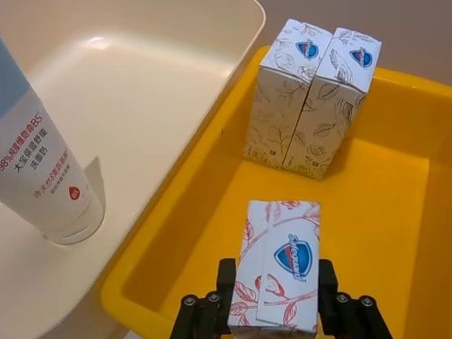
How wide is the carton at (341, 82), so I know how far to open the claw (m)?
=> Something like 0.033 metres.
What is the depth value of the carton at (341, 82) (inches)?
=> Roughly 8.4 inches from the viewpoint.
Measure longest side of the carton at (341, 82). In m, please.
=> Roughly 0.112 metres.
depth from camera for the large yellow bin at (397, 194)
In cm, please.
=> The depth is 29.1 centimetres.
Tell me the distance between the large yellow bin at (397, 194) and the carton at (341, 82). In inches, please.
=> Best guess: 4.8 inches.
